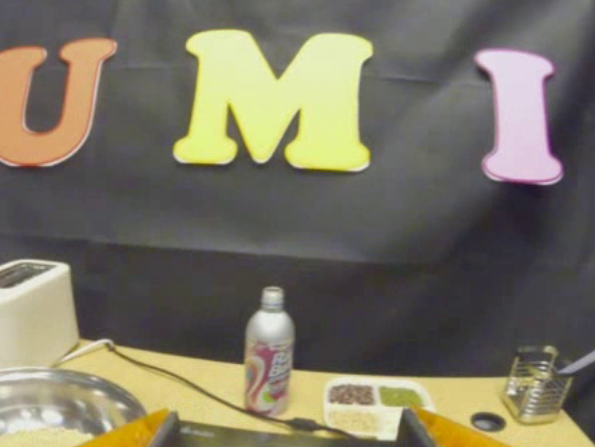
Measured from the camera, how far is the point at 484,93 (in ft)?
2.470

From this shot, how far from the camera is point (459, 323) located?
2.568ft

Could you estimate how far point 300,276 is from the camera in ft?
2.628

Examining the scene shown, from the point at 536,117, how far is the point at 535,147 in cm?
7.2

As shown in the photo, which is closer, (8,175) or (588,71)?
(588,71)

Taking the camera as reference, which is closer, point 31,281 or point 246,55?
point 31,281

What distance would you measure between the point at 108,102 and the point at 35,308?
0.490m

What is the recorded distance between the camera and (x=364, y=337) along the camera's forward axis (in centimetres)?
80.2

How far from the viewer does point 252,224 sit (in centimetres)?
80.6

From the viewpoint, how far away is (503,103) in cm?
74.0

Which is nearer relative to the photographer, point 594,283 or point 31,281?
point 31,281

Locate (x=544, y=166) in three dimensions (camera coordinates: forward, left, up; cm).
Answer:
(72.9, -47.7, 13.2)

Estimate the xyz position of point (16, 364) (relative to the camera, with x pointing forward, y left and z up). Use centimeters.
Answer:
(49.3, 40.5, -22.3)

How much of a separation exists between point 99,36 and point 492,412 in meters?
1.084

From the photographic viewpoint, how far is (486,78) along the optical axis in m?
0.760

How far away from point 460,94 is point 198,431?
0.772 meters

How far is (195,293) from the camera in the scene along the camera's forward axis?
814 mm
